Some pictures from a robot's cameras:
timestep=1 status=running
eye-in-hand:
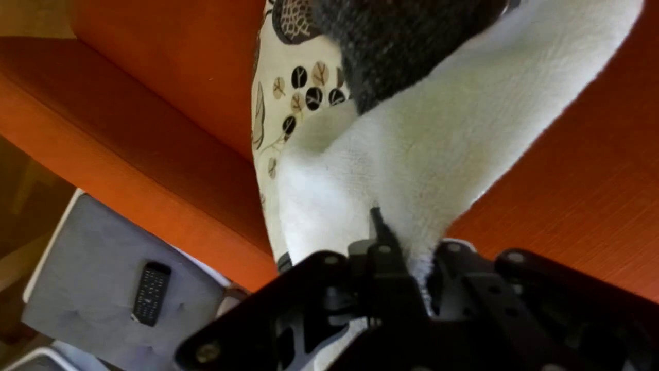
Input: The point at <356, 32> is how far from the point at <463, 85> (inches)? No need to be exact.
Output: 2
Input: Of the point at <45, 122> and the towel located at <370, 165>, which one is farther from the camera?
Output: point at <45, 122>
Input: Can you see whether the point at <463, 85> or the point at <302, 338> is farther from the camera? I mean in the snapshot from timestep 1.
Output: point at <463, 85>
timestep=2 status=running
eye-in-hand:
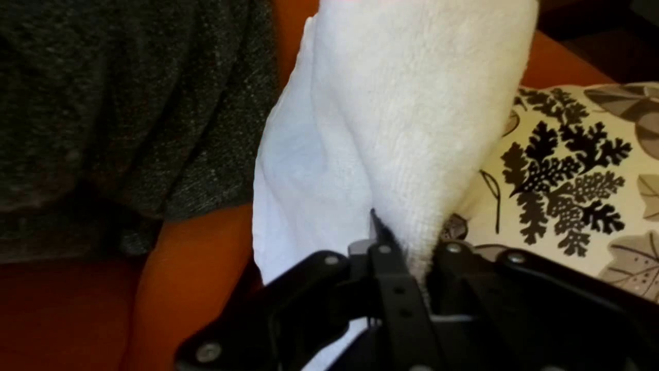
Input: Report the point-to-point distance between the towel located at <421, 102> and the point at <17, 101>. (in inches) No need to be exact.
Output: 7
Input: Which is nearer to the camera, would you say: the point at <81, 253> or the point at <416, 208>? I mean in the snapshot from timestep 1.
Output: point at <416, 208>
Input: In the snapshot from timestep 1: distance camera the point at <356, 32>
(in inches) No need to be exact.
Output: 7
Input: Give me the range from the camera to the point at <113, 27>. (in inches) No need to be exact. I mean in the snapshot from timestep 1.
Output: 25
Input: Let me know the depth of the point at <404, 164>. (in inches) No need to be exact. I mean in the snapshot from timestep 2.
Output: 6
